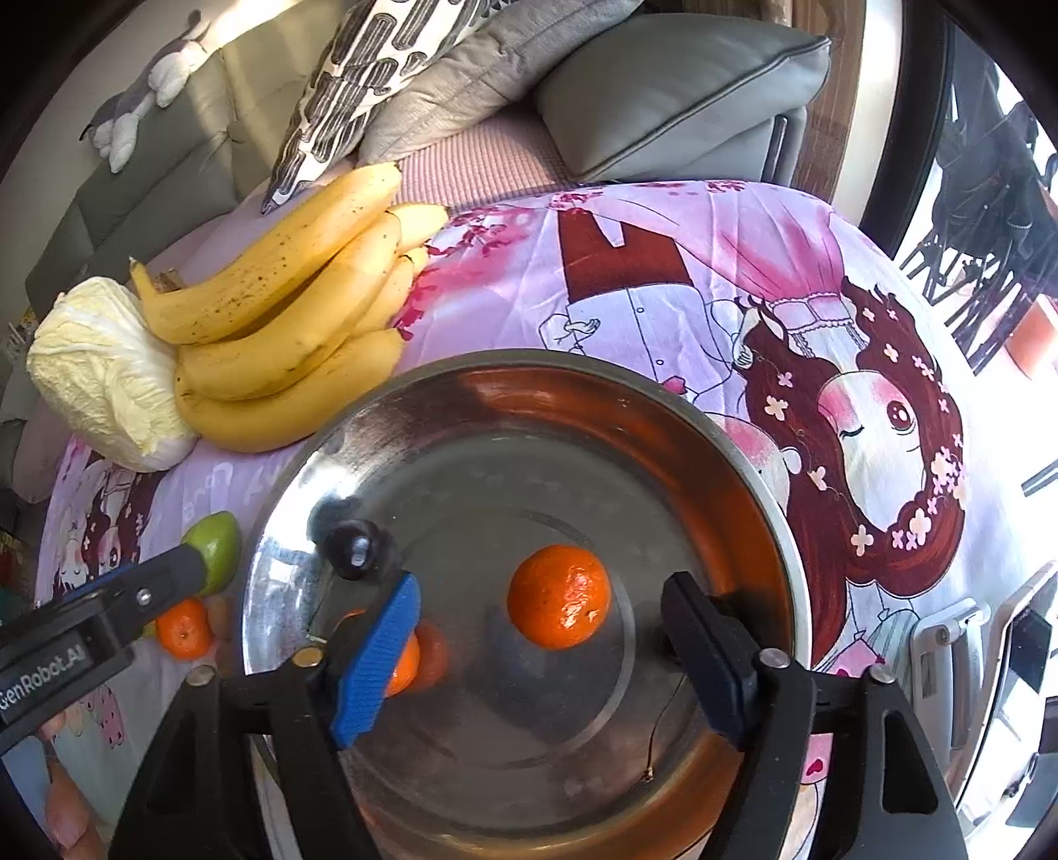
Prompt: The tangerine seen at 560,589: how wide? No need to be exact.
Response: 3 cm.

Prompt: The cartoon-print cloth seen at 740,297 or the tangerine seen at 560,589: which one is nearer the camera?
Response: The tangerine.

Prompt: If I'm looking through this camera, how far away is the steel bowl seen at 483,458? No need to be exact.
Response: 18 cm.

